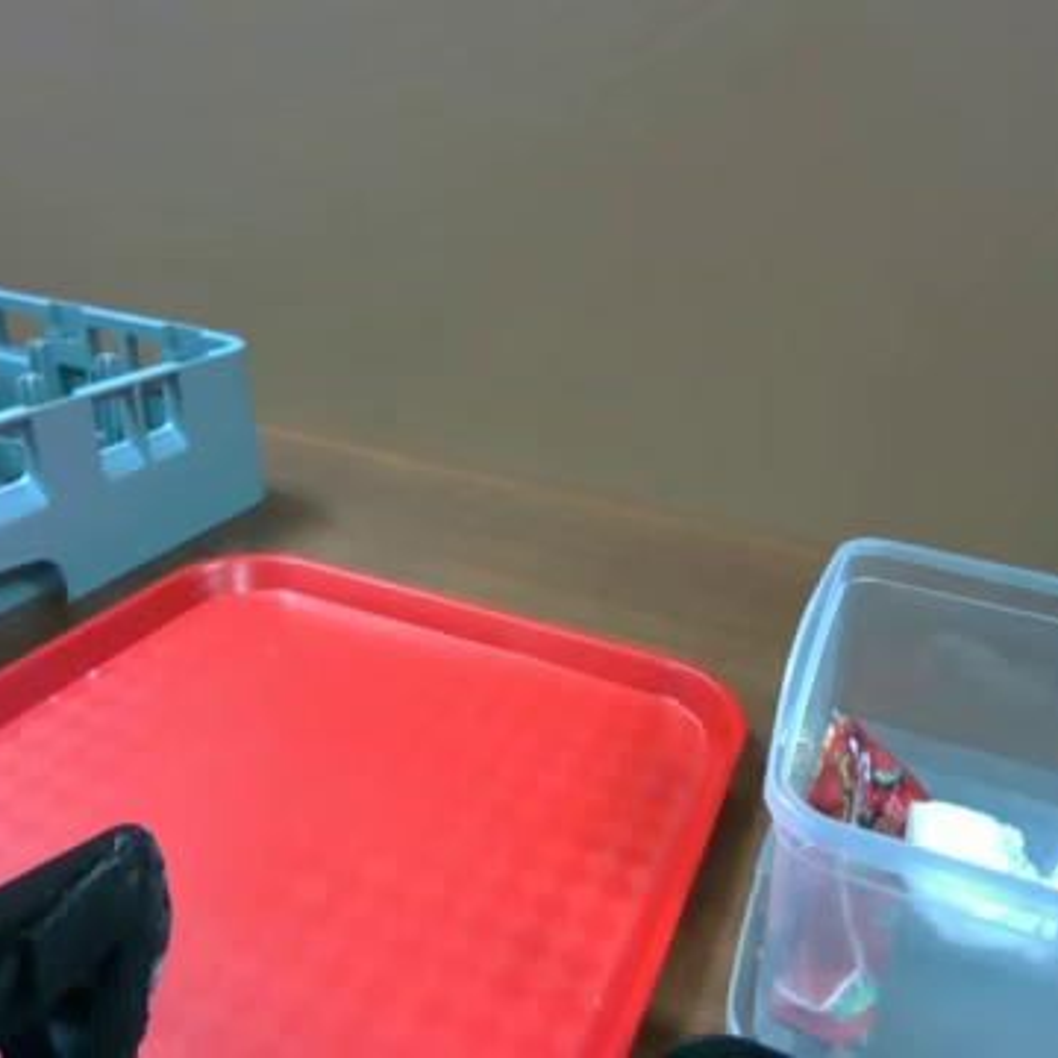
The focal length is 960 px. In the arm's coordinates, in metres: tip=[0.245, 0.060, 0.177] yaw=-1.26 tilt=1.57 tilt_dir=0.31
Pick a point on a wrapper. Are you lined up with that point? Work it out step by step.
Wrapper: at (859, 777)
Going straight down, the gripper lands: below the image
Gap right in the image ≈ 0.108 m
Gap up in the image ≈ 0.227 m
Image right, in the arm's axes = (cos(yaw), sin(yaw)) = (cos(-1.26), sin(-1.26)) = (0.306, -0.952)
Image up, in the arm's axes = (-sin(yaw), cos(yaw)) = (0.952, 0.306)
Move = gap right * image right + gap up * image up = 0.108 * (0.306, -0.952) + 0.227 * (0.952, 0.306) = (0.249, -0.033) m
Goal = tip + move = (0.245, 0.060) + (0.249, -0.033) = (0.494, 0.027) m
Distance to move = sqrt(0.249^2 + (-0.033)^2) = 0.251 m
Lined up (within 0.02 m)? 0.251 >= 0.02, so no
